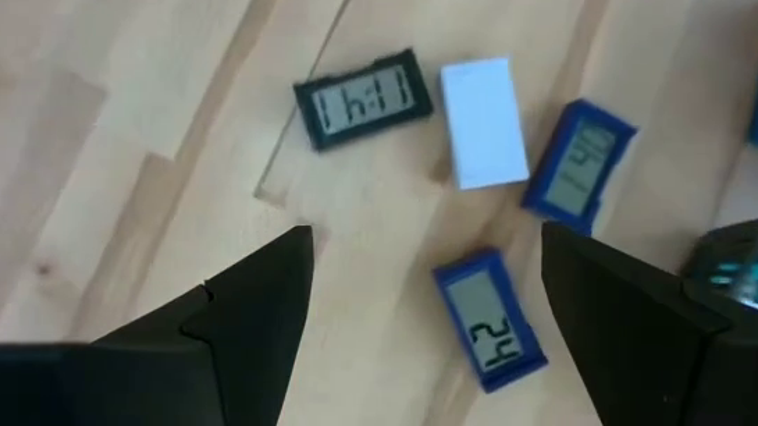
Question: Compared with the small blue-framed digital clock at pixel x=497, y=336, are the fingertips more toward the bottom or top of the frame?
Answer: Top

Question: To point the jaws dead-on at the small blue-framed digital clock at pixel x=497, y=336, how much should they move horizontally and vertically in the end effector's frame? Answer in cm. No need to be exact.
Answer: 4cm to the right / 10cm down

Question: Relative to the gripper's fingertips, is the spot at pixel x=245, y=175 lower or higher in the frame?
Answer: Higher

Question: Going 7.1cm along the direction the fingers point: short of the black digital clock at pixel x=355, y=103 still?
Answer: Yep

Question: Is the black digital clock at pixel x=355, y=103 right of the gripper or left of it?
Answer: Left

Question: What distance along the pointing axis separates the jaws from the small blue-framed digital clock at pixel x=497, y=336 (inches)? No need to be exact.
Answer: 3in

